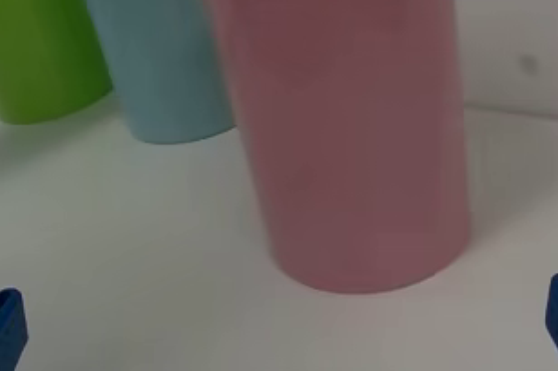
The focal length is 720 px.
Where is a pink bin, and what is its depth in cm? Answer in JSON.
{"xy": [343, 62], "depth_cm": 37.3}
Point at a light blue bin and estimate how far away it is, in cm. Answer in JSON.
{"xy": [153, 26], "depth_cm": 60.8}
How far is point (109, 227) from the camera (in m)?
0.57
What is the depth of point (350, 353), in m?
0.41
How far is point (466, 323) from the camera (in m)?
0.42
